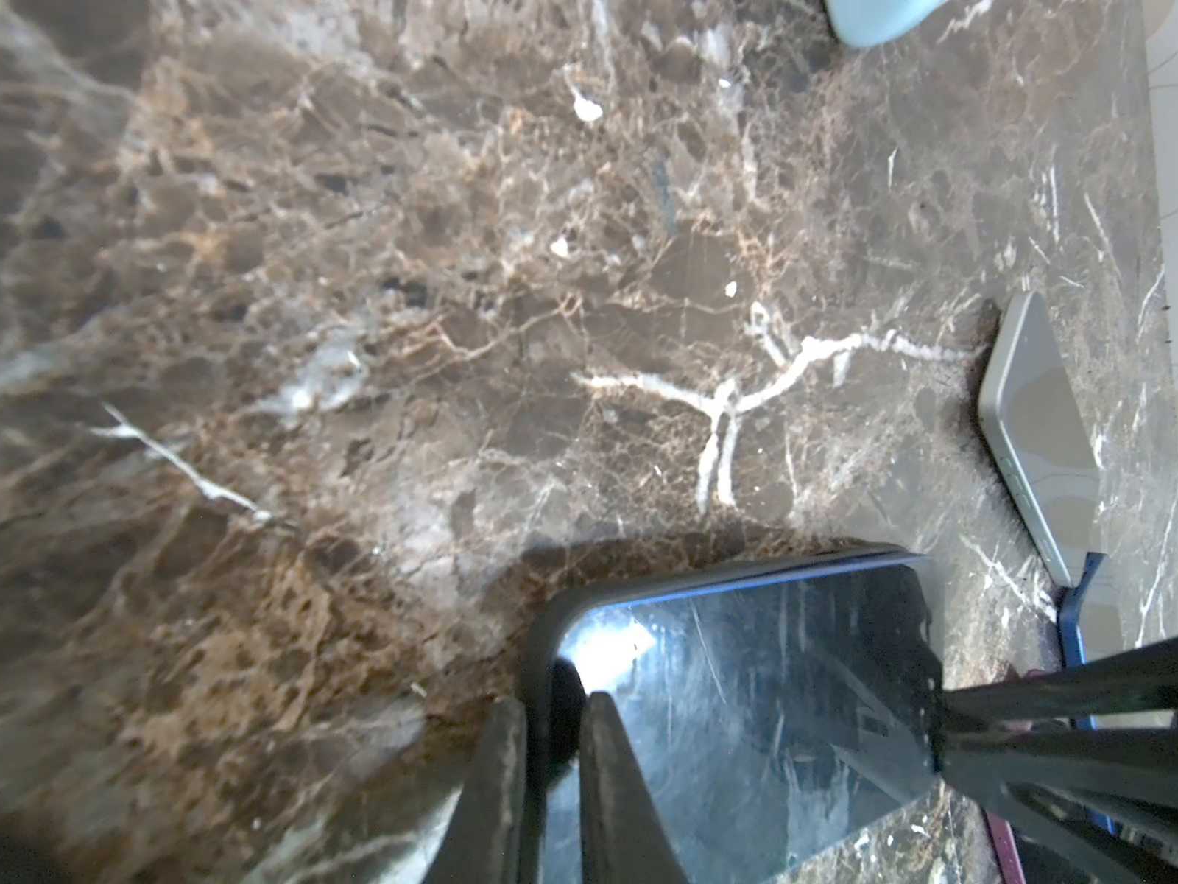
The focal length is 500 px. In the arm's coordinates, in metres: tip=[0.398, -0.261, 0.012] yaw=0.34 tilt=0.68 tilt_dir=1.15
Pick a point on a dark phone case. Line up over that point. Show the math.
Dark phone case: at (542, 643)
Where the gripper would land: (545, 728)
Gap right in the picture ~ -0.001 m
Gap up in the picture ~ 0.016 m
Picture right, in the arm's axes = (cos(yaw), sin(yaw)) = (cos(0.34), sin(0.34)) = (0.943, 0.333)
Picture up, in the arm's axes = (-sin(yaw), cos(yaw)) = (-0.333, 0.943)
Move = gap right * picture right + gap up * picture up = -0.001 * (0.943, 0.333) + 0.016 * (-0.333, 0.943) = (-0.006, 0.015) m
New position = tip + move = (0.398, -0.261) + (-0.006, 0.015) = (0.392, -0.246) m
Length of the move = sqrt((-0.006)**2 + 0.015**2) = 0.016 m
Lined up already (within 0.02 m)? 0.016 < 0.02, so yes
